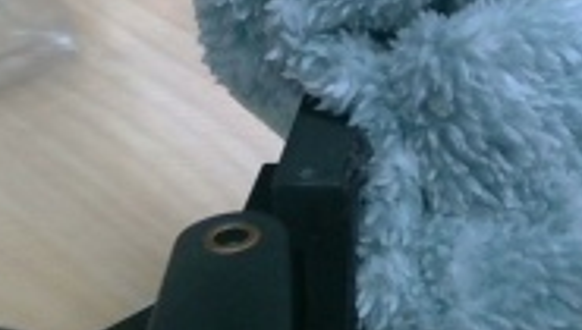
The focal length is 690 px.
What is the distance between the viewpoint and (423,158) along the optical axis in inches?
3.30

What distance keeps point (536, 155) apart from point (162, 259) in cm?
16.5

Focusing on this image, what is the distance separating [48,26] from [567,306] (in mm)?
230

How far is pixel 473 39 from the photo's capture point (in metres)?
0.082

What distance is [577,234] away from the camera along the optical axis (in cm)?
7.7

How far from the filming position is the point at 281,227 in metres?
0.073

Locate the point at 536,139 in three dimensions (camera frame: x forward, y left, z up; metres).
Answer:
(0.079, -0.029, 0.003)

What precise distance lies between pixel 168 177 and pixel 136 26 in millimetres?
61

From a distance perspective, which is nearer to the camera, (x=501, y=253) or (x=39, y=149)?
(x=501, y=253)

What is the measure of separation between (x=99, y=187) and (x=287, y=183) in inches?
6.78

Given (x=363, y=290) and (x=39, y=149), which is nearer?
(x=363, y=290)

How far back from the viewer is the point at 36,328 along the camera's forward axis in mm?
223

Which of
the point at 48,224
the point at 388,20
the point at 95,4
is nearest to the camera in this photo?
the point at 388,20

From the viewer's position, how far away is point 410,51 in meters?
0.085

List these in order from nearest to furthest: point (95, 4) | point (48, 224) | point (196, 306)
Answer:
point (196, 306)
point (48, 224)
point (95, 4)

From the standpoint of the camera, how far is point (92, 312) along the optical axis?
0.222m

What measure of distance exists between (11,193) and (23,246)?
1.9cm

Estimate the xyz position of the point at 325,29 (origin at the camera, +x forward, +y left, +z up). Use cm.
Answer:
(9.0, -0.5, 1.8)

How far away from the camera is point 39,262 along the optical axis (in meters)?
0.230

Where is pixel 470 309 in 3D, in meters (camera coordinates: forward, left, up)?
(0.078, -0.021, -0.017)

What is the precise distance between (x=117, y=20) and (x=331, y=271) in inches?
8.10

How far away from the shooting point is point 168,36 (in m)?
0.256

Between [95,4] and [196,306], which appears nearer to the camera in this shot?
[196,306]
